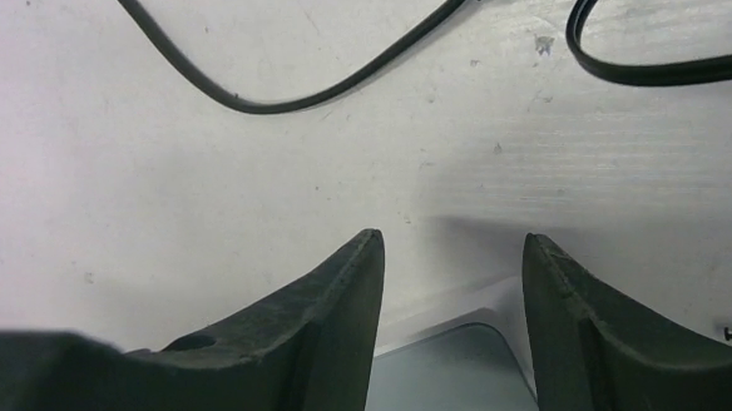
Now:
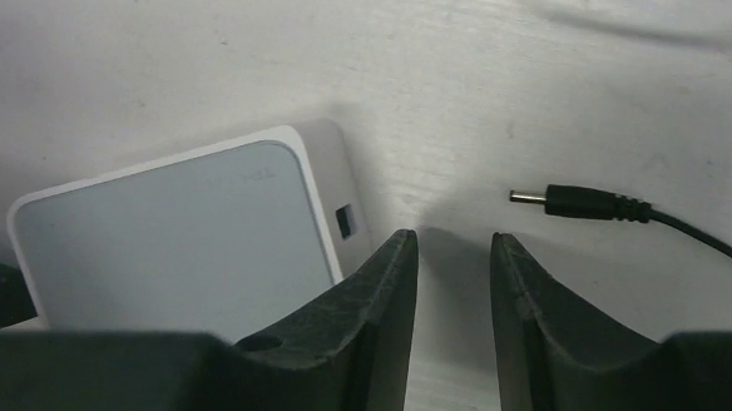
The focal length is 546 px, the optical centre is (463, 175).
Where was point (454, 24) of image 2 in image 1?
[623, 168]
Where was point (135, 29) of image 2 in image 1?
[333, 222]
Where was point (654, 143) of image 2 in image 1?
out of view
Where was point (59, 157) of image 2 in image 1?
hidden
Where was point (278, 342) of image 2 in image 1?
on the gripper
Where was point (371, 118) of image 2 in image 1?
hidden
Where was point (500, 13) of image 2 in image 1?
[670, 148]
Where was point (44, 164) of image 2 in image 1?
hidden
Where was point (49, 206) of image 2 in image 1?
hidden
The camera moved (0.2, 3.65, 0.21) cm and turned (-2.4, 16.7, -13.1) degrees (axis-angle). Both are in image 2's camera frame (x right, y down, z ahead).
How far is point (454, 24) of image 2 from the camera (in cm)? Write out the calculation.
In image 1: (623, 168)
Lens distortion: small
With the camera's turn undone = (623, 168) rotated by (2.4, -16.7, 13.1) degrees = (461, 163)
Parallax in y = 163 − 24 = 139 px
Pixels from centre = 163 − 175 = -12 px
Depth = (focal length × move down − pixels from centre × move ahead) / parallax = (546 × 3.65 − (-12) × 0.21) / 139 = (1992.9 − (-2.52)) / 139 = 1995.42 / 139 = 14.4 cm
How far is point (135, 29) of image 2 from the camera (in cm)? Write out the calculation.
In image 1: (333, 222)
Lens distortion: small
With the camera's turn undone = (333, 222) rotated by (2.4, -16.7, 13.1) degrees = (143, 149)
Parallax in y = 149 − 29 = 120 px
Pixels from centre = 149 − 175 = -26 px
Depth = (focal length × move down − pixels from centre × move ahead) / parallax = (546 × 3.65 − (-26) × 0.21) / 120 = (1992.9 − (-5.46)) / 120 = 1998.36 / 120 = 16.7 cm
